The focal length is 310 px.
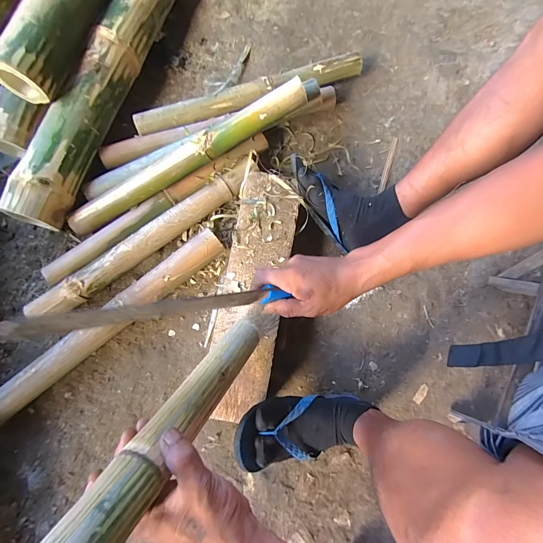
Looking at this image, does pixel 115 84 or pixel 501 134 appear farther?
pixel 115 84

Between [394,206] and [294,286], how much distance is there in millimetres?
289

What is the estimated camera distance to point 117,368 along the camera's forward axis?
60.5 cm

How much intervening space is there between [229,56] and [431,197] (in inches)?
22.80

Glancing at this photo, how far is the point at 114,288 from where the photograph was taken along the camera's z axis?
0.636 m

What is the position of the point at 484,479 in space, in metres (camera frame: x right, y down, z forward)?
(0.129, 0.126, 0.188)

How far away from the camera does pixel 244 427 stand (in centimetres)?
44.4

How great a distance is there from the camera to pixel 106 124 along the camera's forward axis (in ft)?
2.104

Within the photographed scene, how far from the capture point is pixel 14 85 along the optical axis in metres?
0.564

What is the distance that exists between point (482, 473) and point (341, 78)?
2.517ft

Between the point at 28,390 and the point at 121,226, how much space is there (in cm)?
33.4

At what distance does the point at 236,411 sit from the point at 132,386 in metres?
0.238

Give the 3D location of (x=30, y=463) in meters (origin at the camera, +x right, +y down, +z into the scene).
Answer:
(-0.436, 0.348, 0.565)

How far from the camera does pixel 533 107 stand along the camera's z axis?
0.400 m

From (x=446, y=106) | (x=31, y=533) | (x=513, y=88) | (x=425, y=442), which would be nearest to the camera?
(x=425, y=442)

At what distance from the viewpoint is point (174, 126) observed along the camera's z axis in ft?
2.191

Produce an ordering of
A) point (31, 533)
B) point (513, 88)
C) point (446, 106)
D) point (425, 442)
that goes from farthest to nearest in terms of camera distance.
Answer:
point (446, 106), point (31, 533), point (513, 88), point (425, 442)

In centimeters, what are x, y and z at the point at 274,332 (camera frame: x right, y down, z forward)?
(0.6, 10.3, 52.4)

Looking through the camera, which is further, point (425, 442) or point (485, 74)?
point (485, 74)

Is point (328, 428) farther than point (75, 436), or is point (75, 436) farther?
point (75, 436)

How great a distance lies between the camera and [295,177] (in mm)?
578

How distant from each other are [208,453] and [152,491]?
0.337 meters

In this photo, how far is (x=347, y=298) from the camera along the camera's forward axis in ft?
1.226
